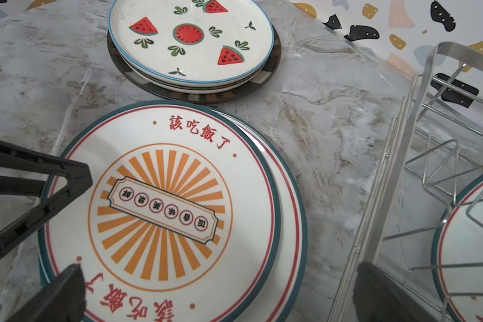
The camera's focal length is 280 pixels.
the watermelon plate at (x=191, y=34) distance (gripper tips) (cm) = 30
